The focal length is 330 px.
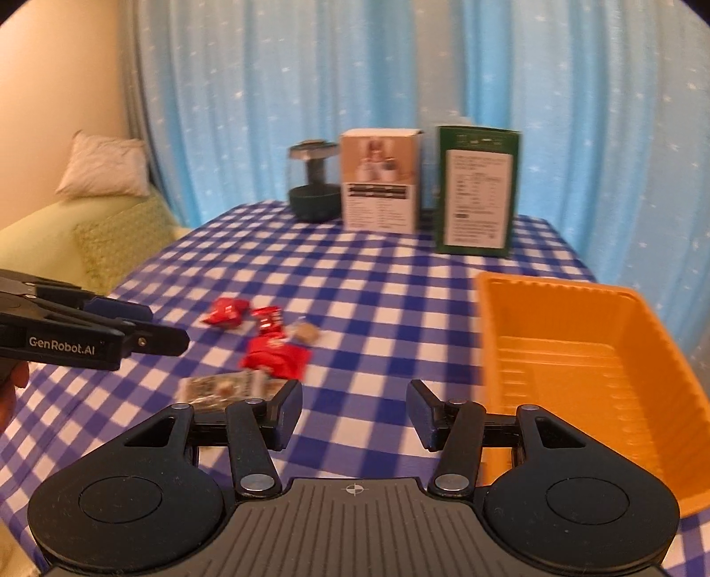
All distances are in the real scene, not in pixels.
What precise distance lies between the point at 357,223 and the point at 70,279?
1.14m

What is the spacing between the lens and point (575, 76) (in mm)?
451

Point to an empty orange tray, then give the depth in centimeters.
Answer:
[577,364], 28.6 centimeters

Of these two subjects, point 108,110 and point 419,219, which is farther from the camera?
point 108,110

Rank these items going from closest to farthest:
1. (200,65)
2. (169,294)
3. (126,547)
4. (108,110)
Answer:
(126,547), (169,294), (200,65), (108,110)

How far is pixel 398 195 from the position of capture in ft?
1.80

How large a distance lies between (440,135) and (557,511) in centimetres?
46.4

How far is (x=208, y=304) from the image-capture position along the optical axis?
1.381ft

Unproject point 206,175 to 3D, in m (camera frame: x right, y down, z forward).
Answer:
(-0.592, -0.528, 1.178)

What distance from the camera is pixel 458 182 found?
0.44m

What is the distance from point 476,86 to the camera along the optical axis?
0.62 metres

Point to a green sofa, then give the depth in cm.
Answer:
(80, 235), 92.6 cm

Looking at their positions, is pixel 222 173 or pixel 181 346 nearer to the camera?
pixel 181 346

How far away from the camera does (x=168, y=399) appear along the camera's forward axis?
283 millimetres

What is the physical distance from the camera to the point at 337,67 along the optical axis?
70.4cm

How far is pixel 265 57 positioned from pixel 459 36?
59.2cm

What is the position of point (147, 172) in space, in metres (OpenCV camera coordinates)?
(-0.922, -0.603, 1.196)

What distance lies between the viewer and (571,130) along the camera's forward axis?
1.735 feet

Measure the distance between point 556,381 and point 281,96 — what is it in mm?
992
